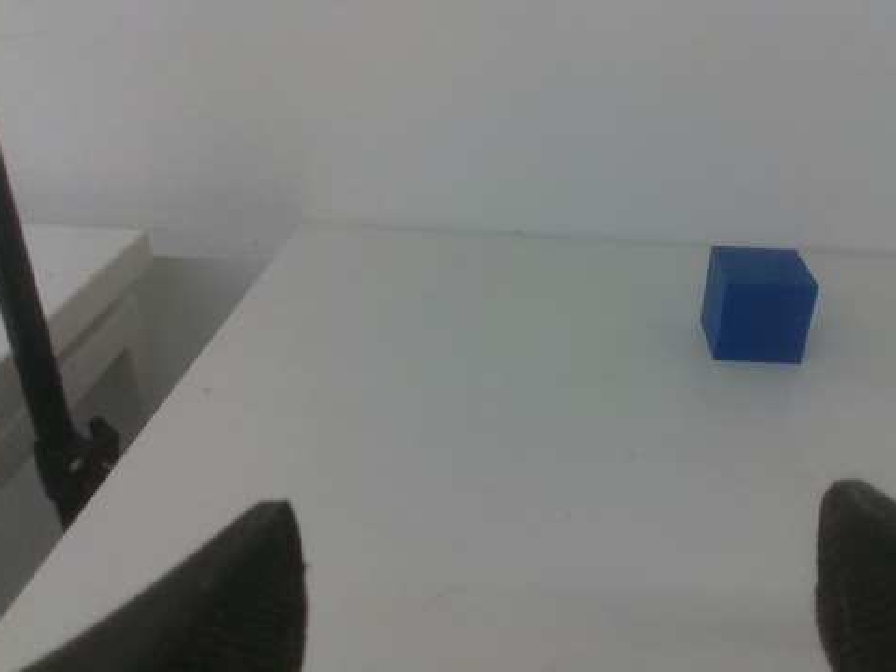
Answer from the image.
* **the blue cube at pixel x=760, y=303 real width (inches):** 2.5
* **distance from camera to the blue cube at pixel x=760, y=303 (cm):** 46.7
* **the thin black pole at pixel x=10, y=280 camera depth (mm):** 429
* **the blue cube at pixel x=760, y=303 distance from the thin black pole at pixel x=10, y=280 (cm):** 39.1
